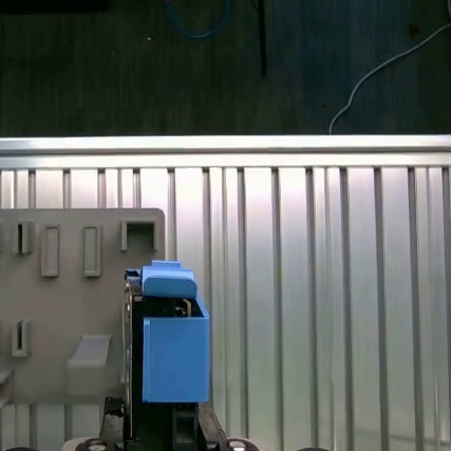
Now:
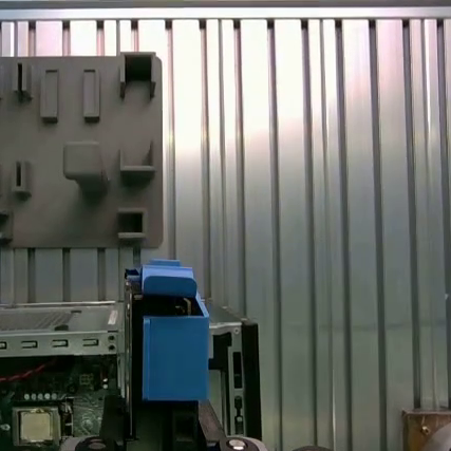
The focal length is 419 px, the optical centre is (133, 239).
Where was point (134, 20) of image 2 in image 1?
[136, 169]
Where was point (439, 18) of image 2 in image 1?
[444, 166]
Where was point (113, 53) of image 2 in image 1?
[114, 205]
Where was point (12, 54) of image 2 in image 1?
[12, 205]
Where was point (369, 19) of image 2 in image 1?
[374, 167]
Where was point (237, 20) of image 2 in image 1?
[240, 168]
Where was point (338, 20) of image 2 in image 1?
[343, 168]
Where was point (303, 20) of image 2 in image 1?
[308, 168]
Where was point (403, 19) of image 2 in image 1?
[409, 167]
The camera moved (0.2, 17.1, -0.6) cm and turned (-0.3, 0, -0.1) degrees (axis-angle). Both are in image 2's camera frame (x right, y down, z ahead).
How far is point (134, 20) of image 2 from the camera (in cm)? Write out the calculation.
Match in image 1: (136, 169)
Lens distortion: small
With the camera's turn undone = (136, 169) rotated by (0.3, 0, 0.1) degrees = (136, 167)
Disparity in y = 167 - 20 = 147 px
Pixels from centre = 167 - 239 = -72 px
Depth = (focal length * move down - pixels from centre * move ahead) / disparity = (419 * 17.1 - (-72) * (-0.6)) / 147 = (7164.9 - 43.2) / 147 = 7121.7 / 147 = 48.4 cm
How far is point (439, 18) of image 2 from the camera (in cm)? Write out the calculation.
Match in image 1: (444, 166)
Lens distortion: too large to triangulate
Estimated depth: about 48.3 cm
